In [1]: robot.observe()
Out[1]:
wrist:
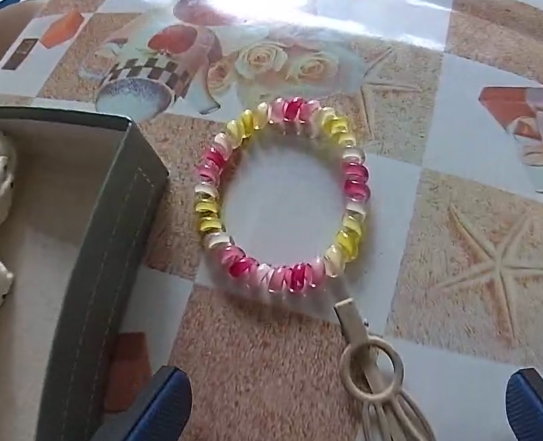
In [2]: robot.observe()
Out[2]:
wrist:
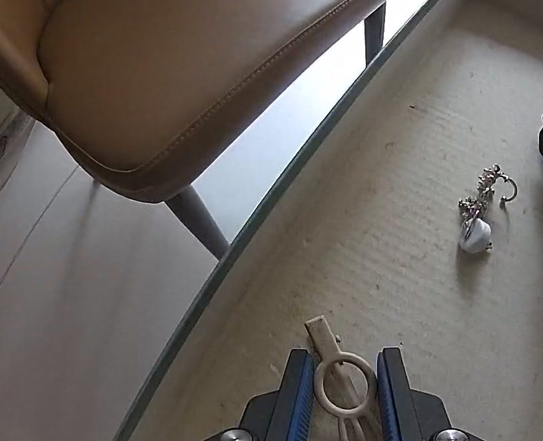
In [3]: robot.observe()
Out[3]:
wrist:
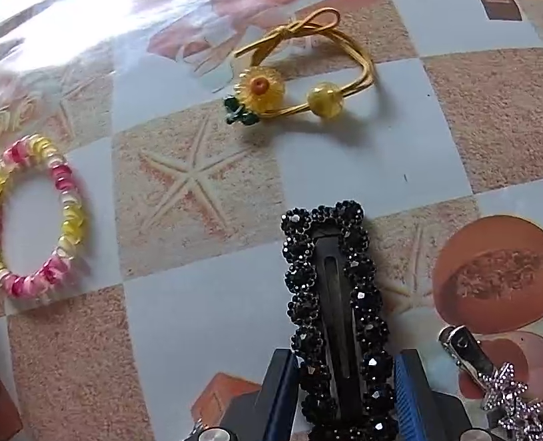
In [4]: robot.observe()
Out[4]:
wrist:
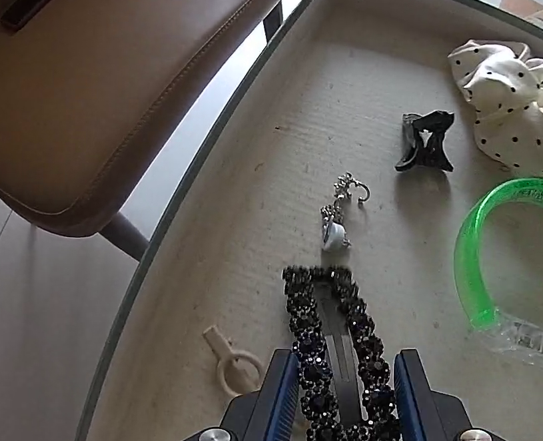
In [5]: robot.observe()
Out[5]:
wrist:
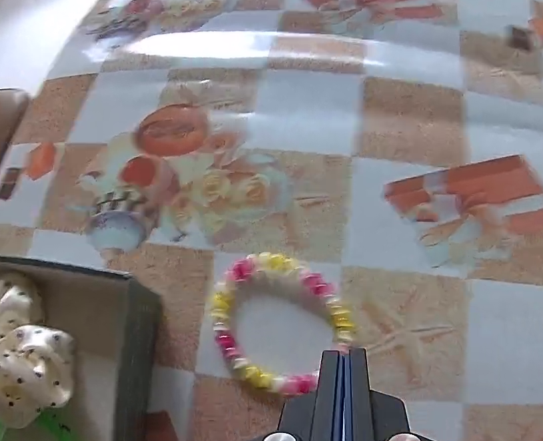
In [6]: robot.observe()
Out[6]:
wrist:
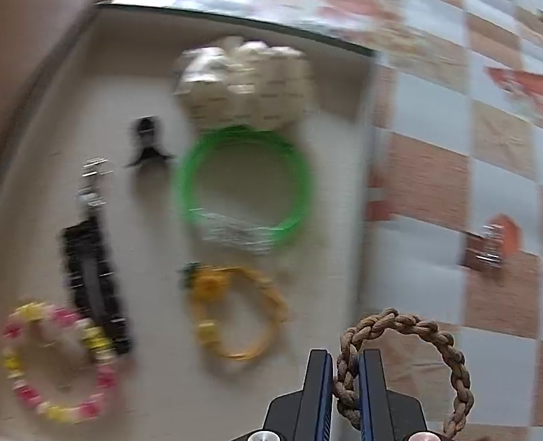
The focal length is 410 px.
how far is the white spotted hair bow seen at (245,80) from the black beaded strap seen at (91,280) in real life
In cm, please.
13.9 centimetres
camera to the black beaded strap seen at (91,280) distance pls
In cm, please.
20.8 centimetres
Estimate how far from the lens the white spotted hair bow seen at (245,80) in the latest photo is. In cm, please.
22.7 centimetres
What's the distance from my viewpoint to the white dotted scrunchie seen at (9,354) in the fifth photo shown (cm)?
15.6 centimetres
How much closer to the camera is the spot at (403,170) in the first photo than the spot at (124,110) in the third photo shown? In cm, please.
2.4 centimetres
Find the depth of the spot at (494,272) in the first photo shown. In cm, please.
12.4 centimetres
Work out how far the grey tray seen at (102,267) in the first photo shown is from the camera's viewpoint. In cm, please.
12.1 centimetres
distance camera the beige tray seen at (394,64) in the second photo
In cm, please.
14.5 centimetres
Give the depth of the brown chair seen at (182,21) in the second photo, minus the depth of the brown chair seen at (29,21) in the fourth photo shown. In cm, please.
-6.1 centimetres
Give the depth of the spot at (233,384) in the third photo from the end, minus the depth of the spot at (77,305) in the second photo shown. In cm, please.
-63.9 centimetres
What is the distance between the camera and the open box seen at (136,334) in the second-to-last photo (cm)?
17.9 centimetres
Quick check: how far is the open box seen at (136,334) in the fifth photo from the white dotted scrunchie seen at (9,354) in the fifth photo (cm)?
6.5 centimetres
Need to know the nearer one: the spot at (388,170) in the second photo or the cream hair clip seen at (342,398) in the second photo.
the cream hair clip seen at (342,398) in the second photo
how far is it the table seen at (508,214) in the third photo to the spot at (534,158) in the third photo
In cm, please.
2.8 centimetres
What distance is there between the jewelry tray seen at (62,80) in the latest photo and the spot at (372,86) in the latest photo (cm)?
20.8 centimetres
